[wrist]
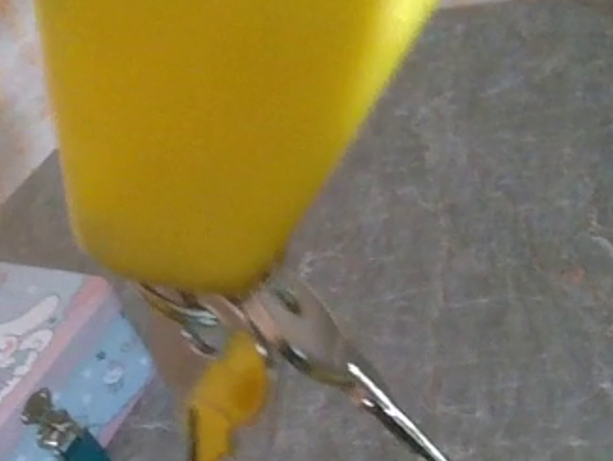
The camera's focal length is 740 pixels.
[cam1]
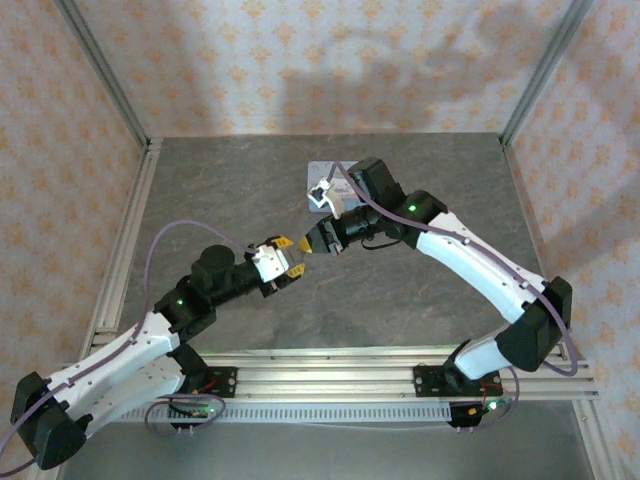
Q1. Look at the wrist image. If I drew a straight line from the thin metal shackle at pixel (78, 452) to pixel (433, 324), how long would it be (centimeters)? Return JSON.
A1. {"estimate_cm": 21.2}

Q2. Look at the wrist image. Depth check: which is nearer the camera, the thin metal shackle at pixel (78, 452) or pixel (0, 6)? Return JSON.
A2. {"estimate": "thin metal shackle at pixel (78, 452)"}

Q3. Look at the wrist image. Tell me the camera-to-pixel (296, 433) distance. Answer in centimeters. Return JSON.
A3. {"estimate_cm": 38.9}

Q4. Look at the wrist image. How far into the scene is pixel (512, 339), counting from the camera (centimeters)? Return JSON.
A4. {"estimate_cm": 40.0}

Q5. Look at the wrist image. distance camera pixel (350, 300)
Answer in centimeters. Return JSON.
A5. {"estimate_cm": 45.9}

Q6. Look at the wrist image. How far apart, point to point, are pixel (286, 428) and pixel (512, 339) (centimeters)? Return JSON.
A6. {"estimate_cm": 12.8}

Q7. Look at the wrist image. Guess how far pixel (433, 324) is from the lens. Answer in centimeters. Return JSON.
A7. {"estimate_cm": 42.4}

